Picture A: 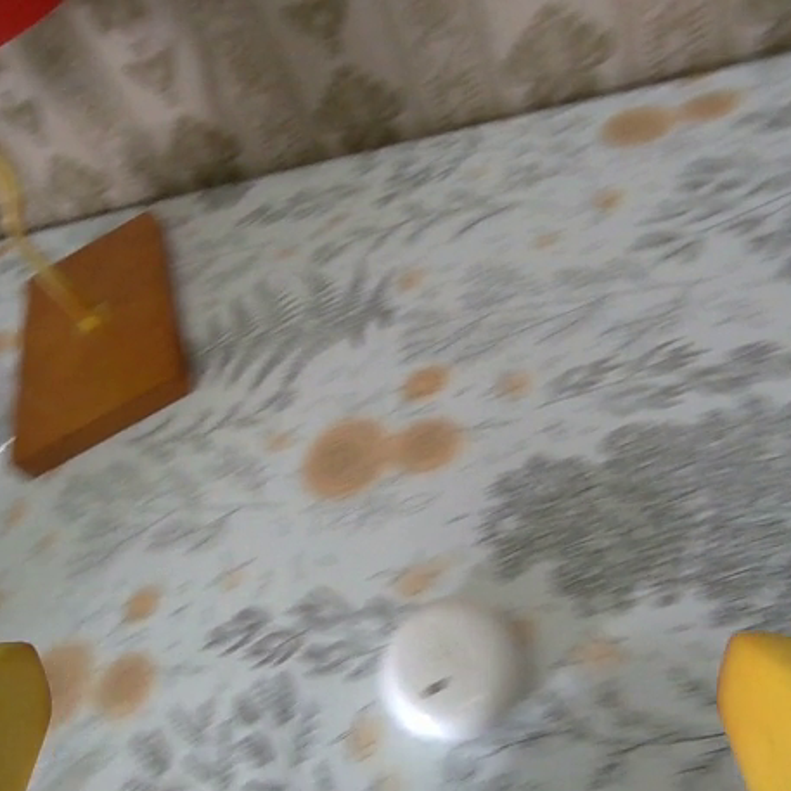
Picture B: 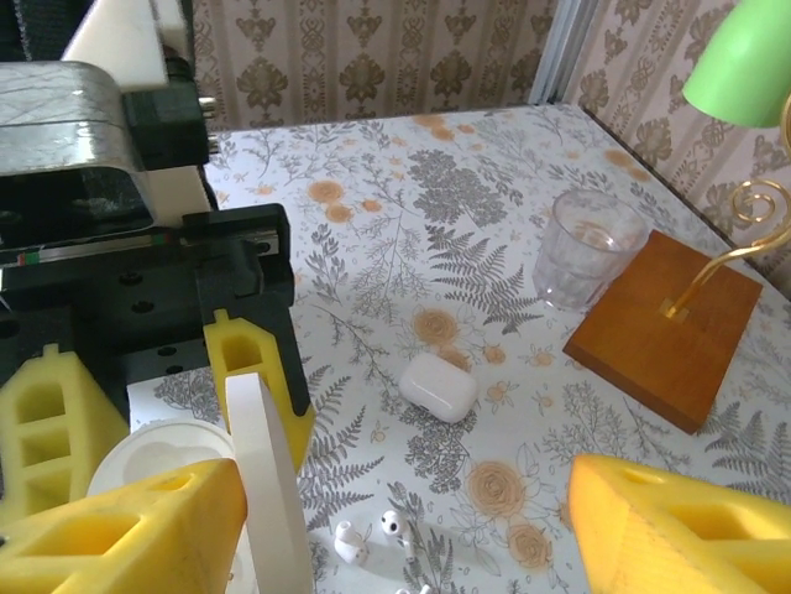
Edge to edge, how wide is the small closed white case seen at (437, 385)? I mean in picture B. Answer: 5.8cm
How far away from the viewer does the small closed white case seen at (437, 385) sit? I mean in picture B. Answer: 37.3cm
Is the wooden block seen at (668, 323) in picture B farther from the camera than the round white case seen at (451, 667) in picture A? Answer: Yes
